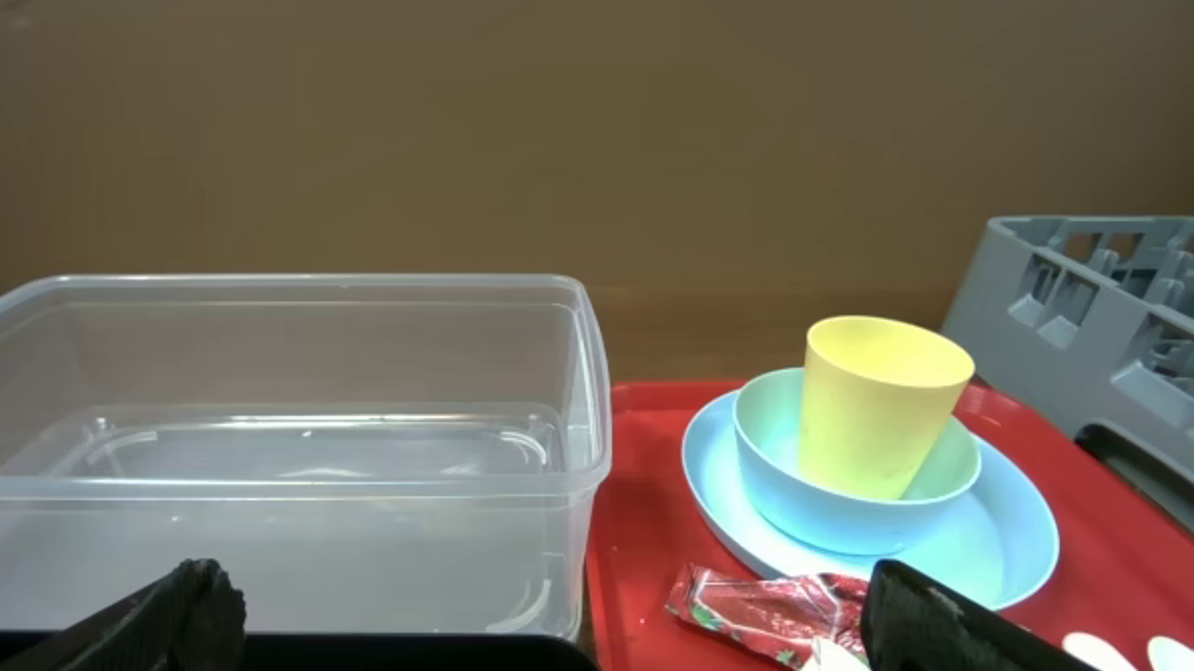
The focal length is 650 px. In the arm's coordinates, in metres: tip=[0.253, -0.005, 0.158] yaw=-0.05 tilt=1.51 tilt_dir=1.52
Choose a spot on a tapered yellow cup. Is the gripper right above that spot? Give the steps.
Tapered yellow cup: pixel (883, 438)
Where the gripper would land: below the image
Error right in the image ≈ 0.163 m
Error up in the image ≈ 0.188 m
Image right, in the arm's axes = (cos(yaw), sin(yaw)) = (cos(-0.05), sin(-0.05)) = (0.999, -0.050)
Image up, in the arm's axes = (-sin(yaw), cos(yaw)) = (0.050, 0.999)
Move = error right × image right + error up × image up = 0.163 × (0.999, -0.050) + 0.188 × (0.050, 0.999) = (0.172, 0.180) m
Goal = tip + move = (0.253, -0.005) + (0.172, 0.180) = (0.425, 0.175) m
Distance to move = √(0.172² + 0.180²) = 0.249 m
Lined up (within 0.02 m)? 0.249 ≥ 0.02, so no
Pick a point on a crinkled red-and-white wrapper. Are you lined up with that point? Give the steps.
Crinkled red-and-white wrapper: pixel (773, 613)
Where the gripper would land: below the image
Error right in the image ≈ 0.101 m
Error up in the image ≈ 0.128 m
Image right, in the arm's axes = (cos(yaw), sin(yaw)) = (cos(-0.05), sin(-0.05)) = (0.999, -0.050)
Image up, in the arm's axes = (-sin(yaw), cos(yaw)) = (0.050, 0.999)
Move = error right × image right + error up × image up = 0.101 × (0.999, -0.050) + 0.128 × (0.050, 0.999) = (0.107, 0.123) m
Goal = tip + move = (0.253, -0.005) + (0.107, 0.123) = (0.360, 0.118) m
Distance to move = √(0.107² + 0.123²) = 0.163 m
Lined up (within 0.02 m)? 0.163 ≥ 0.02, so no
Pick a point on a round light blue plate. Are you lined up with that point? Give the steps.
Round light blue plate: pixel (990, 549)
Where the gripper would land: below the image
Error right in the image ≈ 0.227 m
Error up in the image ≈ 0.174 m
Image right, in the arm's axes = (cos(yaw), sin(yaw)) = (cos(-0.05), sin(-0.05)) = (0.999, -0.050)
Image up, in the arm's axes = (-sin(yaw), cos(yaw)) = (0.050, 0.999)
Move = error right × image right + error up × image up = 0.227 × (0.999, -0.050) + 0.174 × (0.050, 0.999) = (0.235, 0.162) m
Goal = tip + move = (0.253, -0.005) + (0.235, 0.162) = (0.488, 0.157) m
Distance to move = √(0.235² + 0.162²) = 0.285 m
Lined up (within 0.02 m)? 0.285 ≥ 0.02, so no
